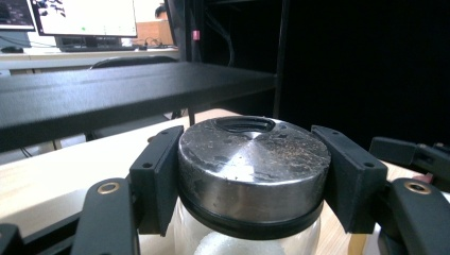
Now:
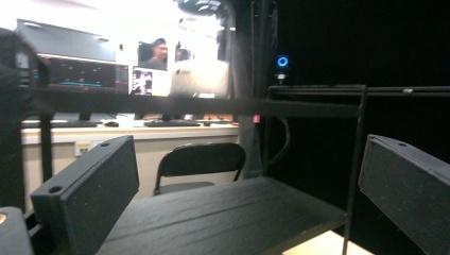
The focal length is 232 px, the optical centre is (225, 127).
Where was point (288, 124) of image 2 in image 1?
[230, 41]
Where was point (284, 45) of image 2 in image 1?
out of view
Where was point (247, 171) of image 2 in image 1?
hidden
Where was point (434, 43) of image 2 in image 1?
out of view
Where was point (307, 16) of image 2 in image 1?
out of view
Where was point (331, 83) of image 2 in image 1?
out of view
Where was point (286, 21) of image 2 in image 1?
out of view
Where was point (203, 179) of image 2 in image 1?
hidden
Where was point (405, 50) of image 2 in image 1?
out of view
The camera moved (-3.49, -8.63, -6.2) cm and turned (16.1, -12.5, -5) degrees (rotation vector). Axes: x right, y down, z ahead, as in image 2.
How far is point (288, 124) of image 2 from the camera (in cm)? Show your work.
Same point in image 1: (230, 41)
Lens distortion: small
With the camera's turn undone = (230, 41) rotated by (-16.1, 12.5, 5) degrees = (285, 111)
Disparity in y = 111 - 124 = -13 px
Pixels from centre = 111 - 127 = -16 px
Depth = (focal length * move down - pixels from centre * move ahead) / disparity = (232 * (-8.63) - (-16) * (-6.2)) / (-13) = (-2002.16 - 99.2) / (-13) = -2101.36 / (-13) = 161.6 cm
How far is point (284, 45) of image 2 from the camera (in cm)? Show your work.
Same point in image 1: out of view, so can't triangulate
Depth by eye ≈ 154.6 cm
